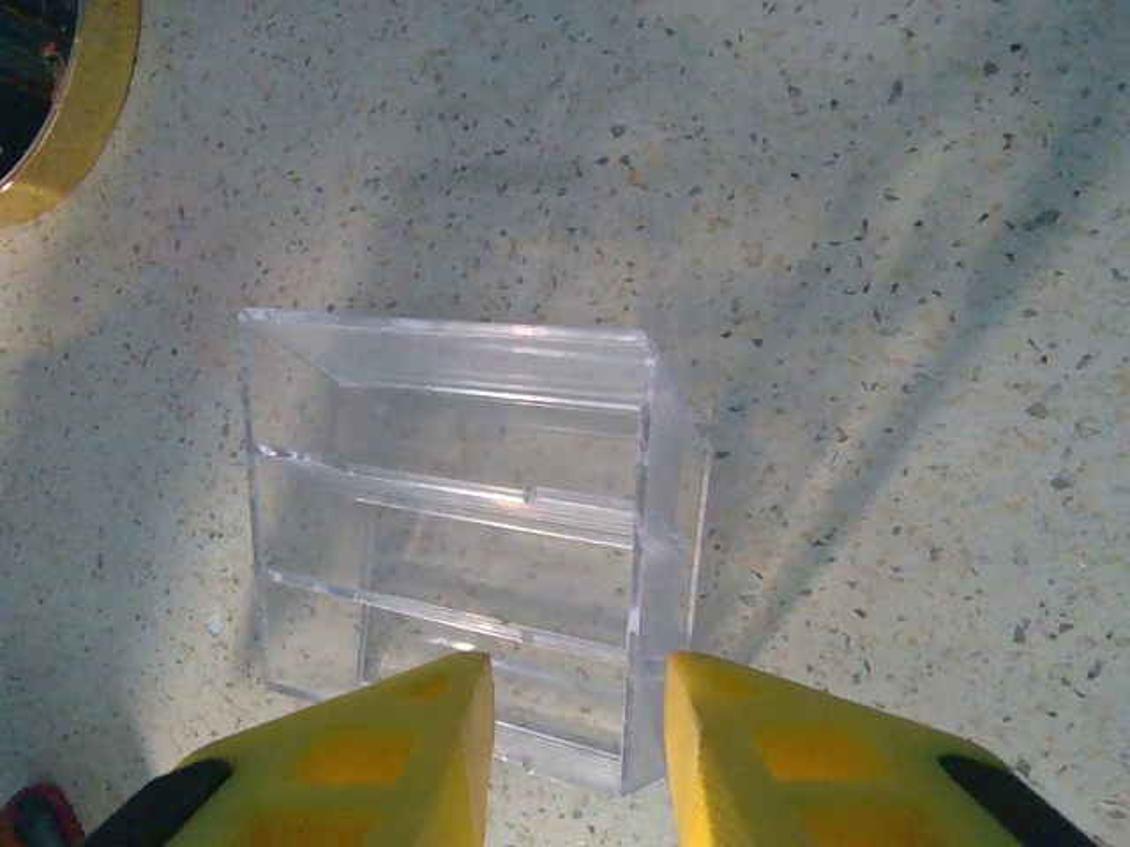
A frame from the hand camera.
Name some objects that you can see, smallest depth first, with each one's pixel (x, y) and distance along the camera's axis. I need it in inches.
- clear acrylic organizer: [415, 389]; 8.6 in
- yellow round container: [83, 115]; 10.2 in

